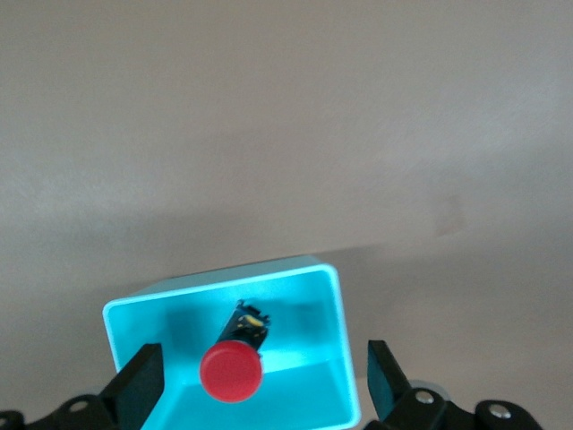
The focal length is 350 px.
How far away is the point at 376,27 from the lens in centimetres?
25.7

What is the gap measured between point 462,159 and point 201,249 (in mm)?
214

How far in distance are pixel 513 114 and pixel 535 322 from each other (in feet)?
0.557

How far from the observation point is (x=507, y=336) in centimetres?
28.3

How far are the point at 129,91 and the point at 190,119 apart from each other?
1.95 inches

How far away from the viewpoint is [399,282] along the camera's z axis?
277 mm

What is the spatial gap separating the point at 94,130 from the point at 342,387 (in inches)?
10.32

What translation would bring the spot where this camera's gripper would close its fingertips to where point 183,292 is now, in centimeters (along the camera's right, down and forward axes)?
(-5.2, -1.8, 4.2)

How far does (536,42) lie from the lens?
0.852 ft

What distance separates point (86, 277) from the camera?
272 mm

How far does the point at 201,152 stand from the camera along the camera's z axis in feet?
0.866

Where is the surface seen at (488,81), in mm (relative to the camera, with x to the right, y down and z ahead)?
(152, -104, 262)

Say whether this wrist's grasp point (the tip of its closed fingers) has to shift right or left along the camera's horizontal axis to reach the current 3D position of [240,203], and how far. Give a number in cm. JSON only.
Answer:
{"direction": "left", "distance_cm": 2.7}

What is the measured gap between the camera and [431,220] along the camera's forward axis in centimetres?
27.2

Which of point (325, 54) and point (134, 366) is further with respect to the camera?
point (325, 54)

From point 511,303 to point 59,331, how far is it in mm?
366

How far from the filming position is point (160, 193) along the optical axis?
0.266 meters

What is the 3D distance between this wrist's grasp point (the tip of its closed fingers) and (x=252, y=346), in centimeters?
4.9

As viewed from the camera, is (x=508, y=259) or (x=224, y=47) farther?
(x=508, y=259)

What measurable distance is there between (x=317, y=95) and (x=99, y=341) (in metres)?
0.259

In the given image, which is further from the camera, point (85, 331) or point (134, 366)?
point (85, 331)

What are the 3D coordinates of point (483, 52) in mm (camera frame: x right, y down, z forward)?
(146, -126, 260)

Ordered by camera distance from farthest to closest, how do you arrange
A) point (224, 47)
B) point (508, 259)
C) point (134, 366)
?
point (508, 259) → point (224, 47) → point (134, 366)

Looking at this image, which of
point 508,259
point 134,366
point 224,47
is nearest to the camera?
point 134,366

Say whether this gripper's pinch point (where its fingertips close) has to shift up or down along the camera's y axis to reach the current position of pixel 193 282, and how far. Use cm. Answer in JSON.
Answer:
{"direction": "up", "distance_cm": 2.1}

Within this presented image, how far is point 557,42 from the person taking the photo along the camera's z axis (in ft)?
0.853

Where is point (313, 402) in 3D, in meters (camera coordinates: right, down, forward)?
(0.017, 0.129, 0.241)
